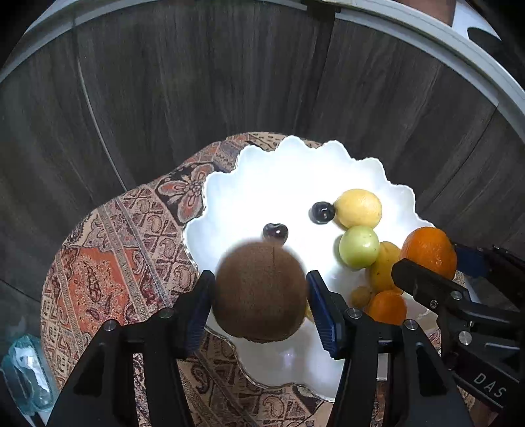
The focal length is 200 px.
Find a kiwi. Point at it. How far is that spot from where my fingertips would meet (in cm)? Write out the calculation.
Where the fingertips would meet: at (259, 275), depth ≈ 13.1 cm
Kiwi: at (259, 292), depth ≈ 8.5 cm
Forward = object depth - fingertip depth = 8.5 - 13.1 = -4.6 cm
Right of the fingertips ≈ 0.0 cm
Down from the fingertips ≈ -0.5 cm
Straight-line distance = sqrt(forward^2 + right^2 + down^2) = sqrt((-4.6)^2 + 0.0^2 + (-0.5)^2) = 4.6 cm
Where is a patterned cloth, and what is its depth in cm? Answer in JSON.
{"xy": [115, 262], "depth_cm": 19.4}
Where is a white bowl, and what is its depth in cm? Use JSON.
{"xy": [229, 196], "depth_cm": 20.7}
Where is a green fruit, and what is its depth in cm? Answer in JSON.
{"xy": [359, 246], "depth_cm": 19.1}
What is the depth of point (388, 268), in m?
0.184
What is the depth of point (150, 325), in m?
0.063
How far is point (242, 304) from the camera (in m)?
0.083
